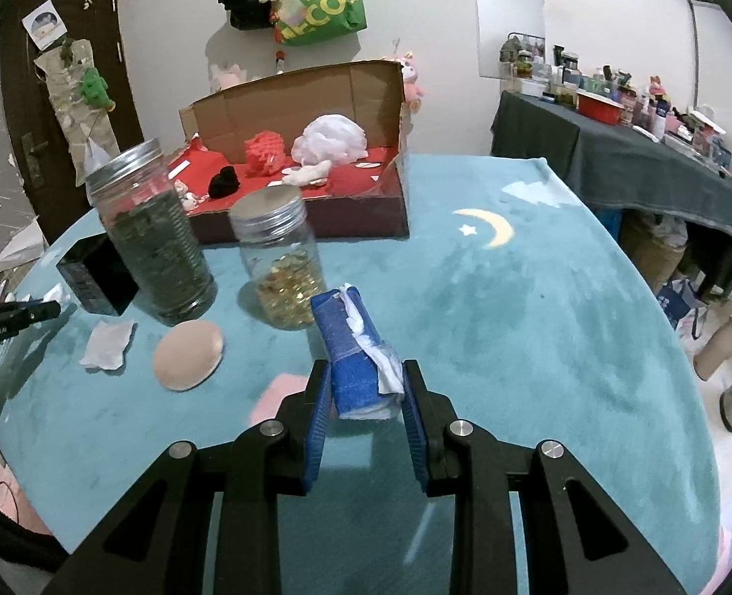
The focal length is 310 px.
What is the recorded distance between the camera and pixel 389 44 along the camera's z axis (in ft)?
2.926

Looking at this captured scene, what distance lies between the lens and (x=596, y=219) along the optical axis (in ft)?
0.789

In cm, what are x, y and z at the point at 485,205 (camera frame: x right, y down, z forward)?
(12.0, -9.2, 27.9)

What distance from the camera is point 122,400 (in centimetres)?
14.6

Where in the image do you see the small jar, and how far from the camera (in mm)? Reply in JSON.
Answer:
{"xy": [282, 268], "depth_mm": 156}

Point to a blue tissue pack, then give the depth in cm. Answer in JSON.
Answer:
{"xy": [351, 352], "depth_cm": 11.9}

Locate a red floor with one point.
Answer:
(307, 184)

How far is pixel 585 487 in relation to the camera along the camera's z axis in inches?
1.87

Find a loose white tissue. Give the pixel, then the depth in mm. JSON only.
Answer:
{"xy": [107, 345], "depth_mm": 171}

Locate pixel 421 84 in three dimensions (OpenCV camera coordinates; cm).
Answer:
(22.5, -85.8, 100.0)

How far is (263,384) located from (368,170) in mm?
295

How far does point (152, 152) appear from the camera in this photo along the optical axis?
0.131 meters

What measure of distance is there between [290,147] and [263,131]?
0.206 feet

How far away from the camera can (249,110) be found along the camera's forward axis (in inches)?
15.52

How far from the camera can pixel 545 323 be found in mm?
163

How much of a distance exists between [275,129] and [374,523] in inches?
19.68

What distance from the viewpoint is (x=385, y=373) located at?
0.351 ft

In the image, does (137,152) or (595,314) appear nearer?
(137,152)

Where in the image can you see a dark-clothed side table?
(628, 160)

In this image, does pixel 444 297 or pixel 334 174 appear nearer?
pixel 444 297

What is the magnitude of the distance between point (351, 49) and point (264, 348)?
1265 mm
